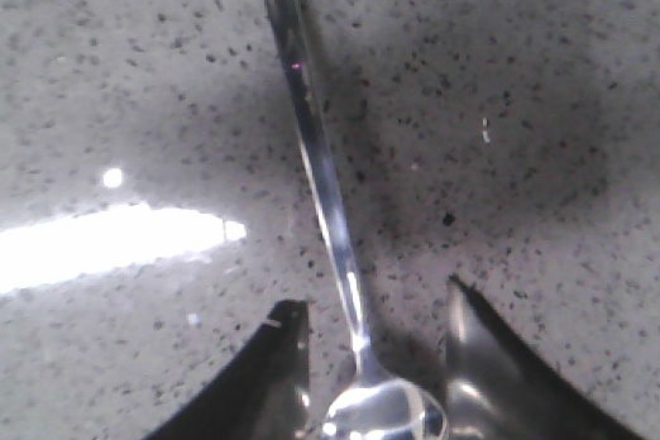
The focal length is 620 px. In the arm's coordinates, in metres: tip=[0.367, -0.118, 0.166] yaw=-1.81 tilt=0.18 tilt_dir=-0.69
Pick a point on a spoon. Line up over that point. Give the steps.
Spoon: pixel (383, 429)
Where the gripper would land: (367, 250)
Gap right in the image ≈ 0.003 m
Gap up in the image ≈ -0.055 m
Image right, in the arm's axes = (cos(yaw), sin(yaw)) = (cos(-1.81), sin(-1.81)) = (-0.237, -0.972)
Image up, in the arm's axes = (-sin(yaw), cos(yaw)) = (0.972, -0.237)
Move = gap right × image right + gap up × image up = 0.003 × (-0.237, -0.972) + (-0.055) × (0.972, -0.237) = (-0.054, 0.010) m
New position = tip + move = (0.367, -0.118) + (-0.054, 0.010) = (0.313, -0.108) m
Distance to move = √((-0.054)² + 0.010²) = 0.055 m
Lined up already (within 0.02 m)? 0.055 ≥ 0.02, so no
